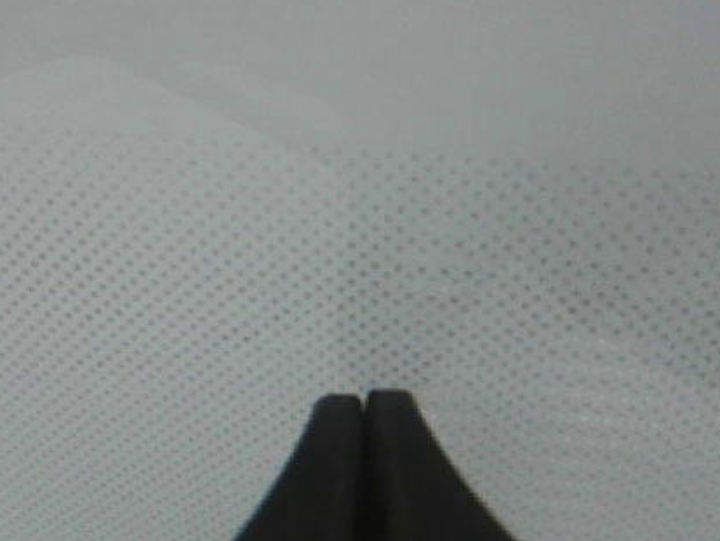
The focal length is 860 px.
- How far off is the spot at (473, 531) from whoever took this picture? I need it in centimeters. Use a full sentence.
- The spot at (473, 531) lies at roughly 8.3 cm from the camera.
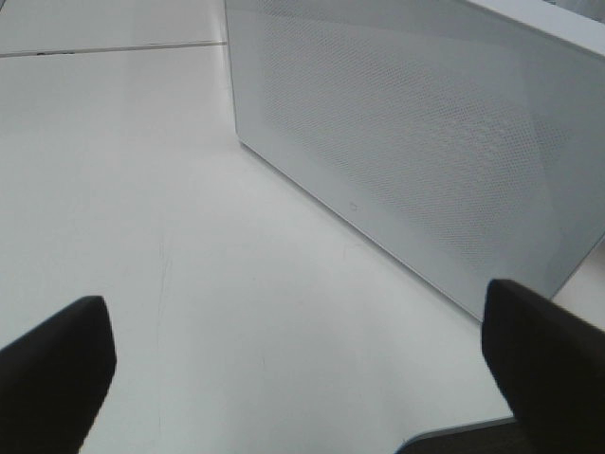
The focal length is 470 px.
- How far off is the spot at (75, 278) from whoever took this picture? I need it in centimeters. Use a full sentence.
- The spot at (75, 278) lies at roughly 43.3 cm from the camera.
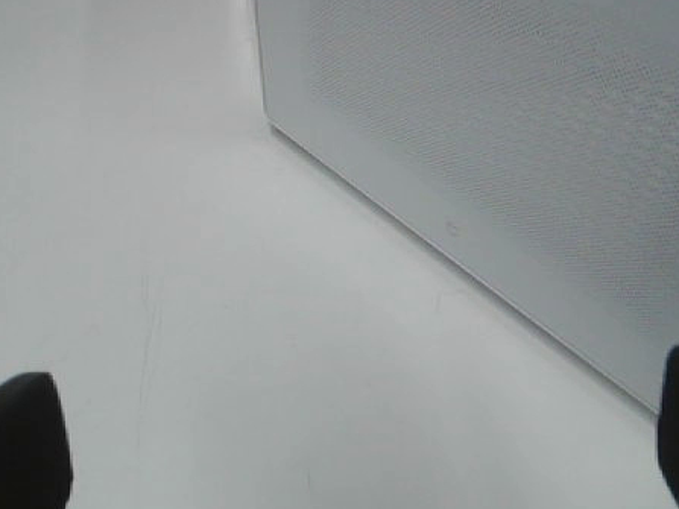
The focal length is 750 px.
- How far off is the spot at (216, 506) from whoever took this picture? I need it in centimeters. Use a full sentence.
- The spot at (216, 506) lies at roughly 38.0 cm from the camera.
